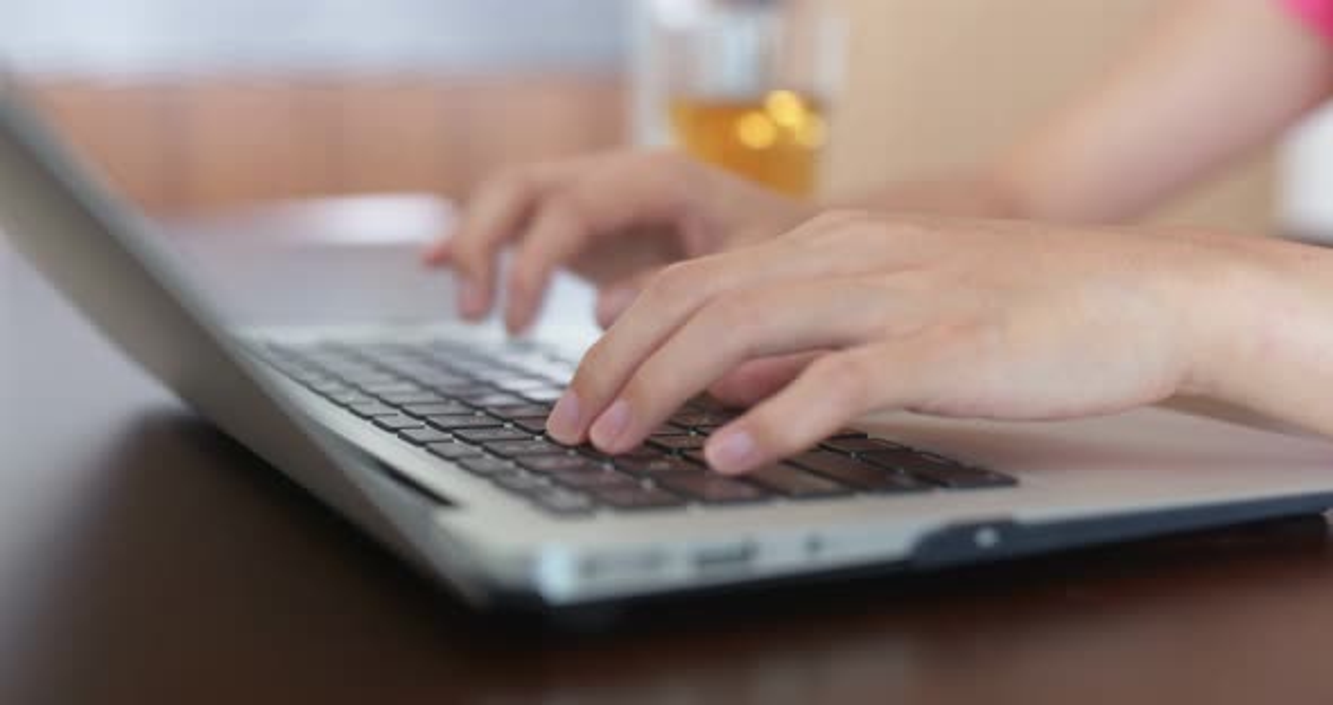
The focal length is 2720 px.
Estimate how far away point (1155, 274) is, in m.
0.703
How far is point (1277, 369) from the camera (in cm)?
72.2
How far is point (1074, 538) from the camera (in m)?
0.621
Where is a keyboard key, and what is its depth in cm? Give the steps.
Location: (857, 473)
Endpoints: (791, 459), (925, 489)
Apparent size = sqrt((925 - 791)^2 + (489 - 459)^2) = 137 px
Physical size ≈ 3.2 cm
Depth = focal length * physical size / apparent size = 2720 * 3.2 / 137 = 63.5 cm
